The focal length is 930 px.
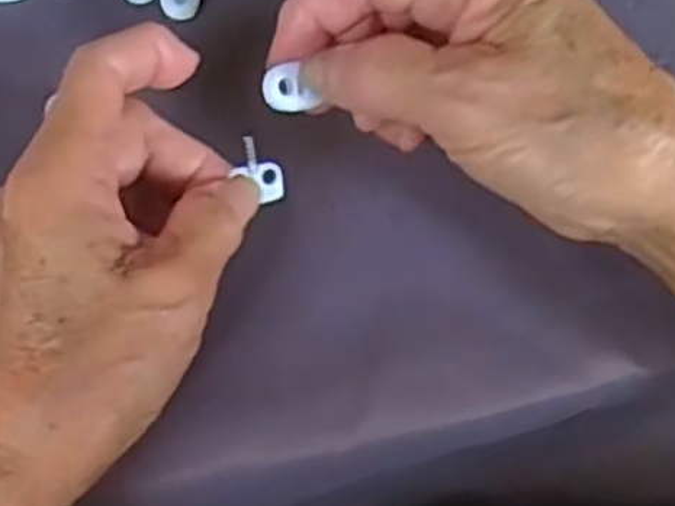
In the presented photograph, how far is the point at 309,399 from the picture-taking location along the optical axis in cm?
30.3

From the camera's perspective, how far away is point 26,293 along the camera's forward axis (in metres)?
0.233

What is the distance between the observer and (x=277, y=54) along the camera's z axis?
0.986 feet

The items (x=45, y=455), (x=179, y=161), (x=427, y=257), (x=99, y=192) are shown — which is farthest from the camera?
(x=427, y=257)

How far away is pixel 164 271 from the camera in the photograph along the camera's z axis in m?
0.247

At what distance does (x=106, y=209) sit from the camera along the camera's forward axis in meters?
0.248

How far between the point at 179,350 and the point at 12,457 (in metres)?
0.053

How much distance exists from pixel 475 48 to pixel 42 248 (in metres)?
0.132

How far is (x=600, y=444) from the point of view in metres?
0.386

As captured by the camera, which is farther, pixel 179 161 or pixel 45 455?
pixel 179 161

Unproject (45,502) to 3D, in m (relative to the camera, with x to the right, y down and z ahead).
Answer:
(-0.074, 0.064, 0.226)

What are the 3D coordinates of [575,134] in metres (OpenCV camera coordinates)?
(0.063, -0.031, 0.264)

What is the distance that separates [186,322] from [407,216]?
4.33 inches

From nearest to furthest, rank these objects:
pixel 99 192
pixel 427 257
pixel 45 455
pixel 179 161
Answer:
pixel 45 455
pixel 99 192
pixel 179 161
pixel 427 257

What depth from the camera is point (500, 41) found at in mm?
271

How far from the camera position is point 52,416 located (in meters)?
0.227

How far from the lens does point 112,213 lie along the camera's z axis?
0.821 feet

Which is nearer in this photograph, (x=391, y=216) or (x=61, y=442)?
(x=61, y=442)

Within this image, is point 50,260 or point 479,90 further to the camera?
point 479,90

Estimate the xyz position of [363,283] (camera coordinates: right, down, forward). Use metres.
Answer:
(0.008, 0.011, 0.320)

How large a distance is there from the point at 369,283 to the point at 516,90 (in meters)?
0.086

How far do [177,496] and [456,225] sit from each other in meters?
0.134

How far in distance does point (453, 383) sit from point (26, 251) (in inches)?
5.82
